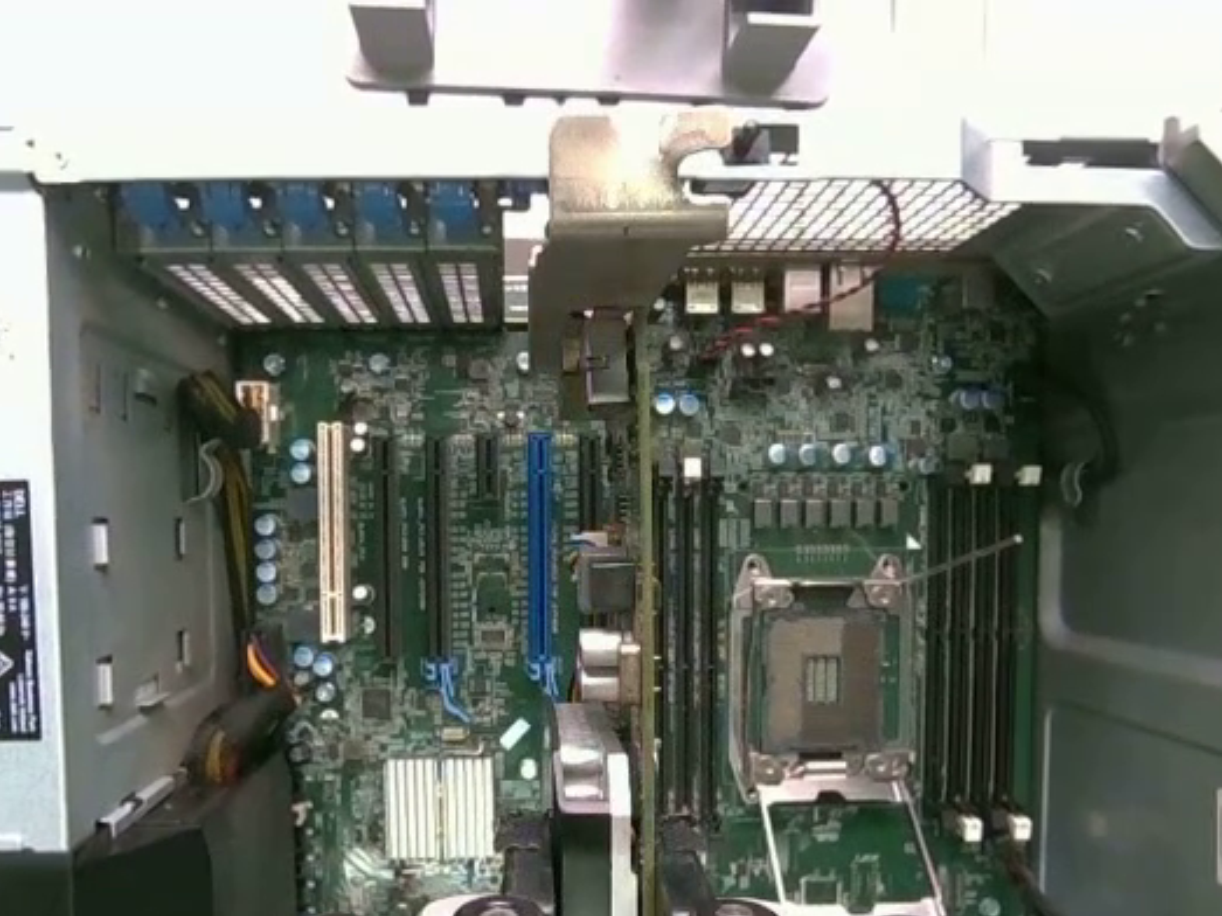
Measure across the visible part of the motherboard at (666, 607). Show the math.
Real size ~ 31.6 cm
Opposite edges: (258, 607), (1029, 607)
Size in pixels = 1029 - 258 = 771 px
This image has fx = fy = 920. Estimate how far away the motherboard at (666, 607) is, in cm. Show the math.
Distance from the camera = focal length * real size / size in pixels = 920 * 31.6 / 771 = 37.7 cm
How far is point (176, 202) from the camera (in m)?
0.25
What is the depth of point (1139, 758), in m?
0.32
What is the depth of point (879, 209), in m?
0.29
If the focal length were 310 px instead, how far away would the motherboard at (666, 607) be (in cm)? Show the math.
Distance from the camera = focal length * real size / size in pixels = 310 * 31.6 / 771 = 12.7 cm
